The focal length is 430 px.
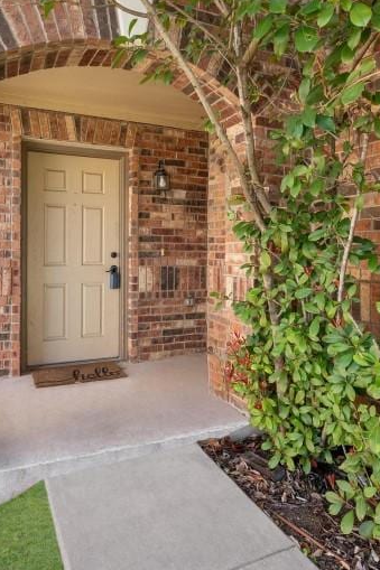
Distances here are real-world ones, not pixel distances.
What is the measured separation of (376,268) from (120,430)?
1722 mm

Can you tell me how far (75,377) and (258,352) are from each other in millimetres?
1967

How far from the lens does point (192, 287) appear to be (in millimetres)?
4527

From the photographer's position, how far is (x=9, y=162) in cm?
353

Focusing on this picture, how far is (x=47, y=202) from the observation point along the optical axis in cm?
387

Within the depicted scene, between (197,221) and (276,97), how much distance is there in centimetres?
219

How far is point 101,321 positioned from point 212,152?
6.52 ft

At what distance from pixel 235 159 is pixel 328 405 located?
42.2 inches

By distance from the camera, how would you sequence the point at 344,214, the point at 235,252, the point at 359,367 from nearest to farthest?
the point at 359,367 < the point at 344,214 < the point at 235,252

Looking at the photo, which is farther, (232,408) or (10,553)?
(232,408)

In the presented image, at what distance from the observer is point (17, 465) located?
2184mm

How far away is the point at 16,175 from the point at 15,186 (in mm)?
96

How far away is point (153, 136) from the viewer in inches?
163

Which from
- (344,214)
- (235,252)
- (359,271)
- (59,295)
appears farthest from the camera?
(59,295)

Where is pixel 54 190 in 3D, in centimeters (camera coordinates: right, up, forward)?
(-125, 87, 388)

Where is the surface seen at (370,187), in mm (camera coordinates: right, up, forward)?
(636, 347, 1532)

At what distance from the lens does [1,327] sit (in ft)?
11.9

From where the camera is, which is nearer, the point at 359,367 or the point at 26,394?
the point at 359,367

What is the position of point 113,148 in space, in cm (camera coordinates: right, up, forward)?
(-73, 131, 402)

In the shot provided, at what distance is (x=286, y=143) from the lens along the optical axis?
1.77 meters

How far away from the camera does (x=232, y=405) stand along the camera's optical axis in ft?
9.64

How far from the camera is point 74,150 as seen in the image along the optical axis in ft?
12.8

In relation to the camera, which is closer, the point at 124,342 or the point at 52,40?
the point at 52,40
